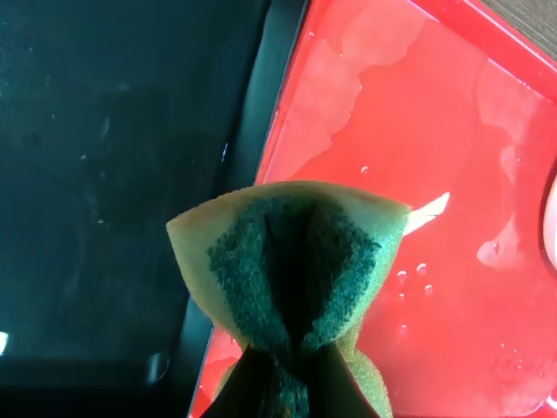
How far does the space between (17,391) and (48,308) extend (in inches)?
1.88

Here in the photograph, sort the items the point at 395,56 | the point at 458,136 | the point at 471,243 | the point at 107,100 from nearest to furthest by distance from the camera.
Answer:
1. the point at 107,100
2. the point at 395,56
3. the point at 458,136
4. the point at 471,243

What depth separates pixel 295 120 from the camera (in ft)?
0.685

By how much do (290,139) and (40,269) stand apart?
141 mm

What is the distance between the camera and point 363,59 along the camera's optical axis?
0.700 feet

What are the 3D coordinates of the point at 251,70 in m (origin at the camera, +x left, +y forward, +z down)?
(0.014, 0.191, -0.070)

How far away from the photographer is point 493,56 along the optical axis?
241 millimetres

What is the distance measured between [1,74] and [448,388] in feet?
1.212

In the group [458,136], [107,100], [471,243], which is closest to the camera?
[107,100]

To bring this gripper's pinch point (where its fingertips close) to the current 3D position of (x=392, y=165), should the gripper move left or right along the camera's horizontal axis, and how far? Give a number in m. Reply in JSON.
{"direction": "right", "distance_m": 0.070}

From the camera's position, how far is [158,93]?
182 mm

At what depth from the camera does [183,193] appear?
0.648 feet

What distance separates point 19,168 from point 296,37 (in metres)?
0.139

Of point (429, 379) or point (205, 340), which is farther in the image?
point (429, 379)

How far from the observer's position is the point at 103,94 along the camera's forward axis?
0.573 feet

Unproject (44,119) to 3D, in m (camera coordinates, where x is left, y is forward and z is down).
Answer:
(0.103, 0.169, -0.040)

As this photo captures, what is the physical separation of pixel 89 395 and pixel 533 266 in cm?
34.3

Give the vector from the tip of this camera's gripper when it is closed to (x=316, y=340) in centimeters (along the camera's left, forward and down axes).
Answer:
(-0.4, -1.9, -0.7)

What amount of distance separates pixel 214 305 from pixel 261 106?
0.126 m

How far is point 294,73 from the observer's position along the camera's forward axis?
0.202 m

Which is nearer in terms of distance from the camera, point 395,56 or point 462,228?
point 395,56

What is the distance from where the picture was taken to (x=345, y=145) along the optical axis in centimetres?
22.3

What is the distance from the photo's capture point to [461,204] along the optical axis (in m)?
0.267

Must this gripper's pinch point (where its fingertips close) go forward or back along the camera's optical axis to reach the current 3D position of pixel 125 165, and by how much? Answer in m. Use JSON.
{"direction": "forward", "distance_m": 0.090}

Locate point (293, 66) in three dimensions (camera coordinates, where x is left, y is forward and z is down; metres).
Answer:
(-0.008, 0.200, -0.075)

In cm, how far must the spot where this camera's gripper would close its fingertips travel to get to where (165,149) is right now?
12.8

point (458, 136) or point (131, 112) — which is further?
point (458, 136)
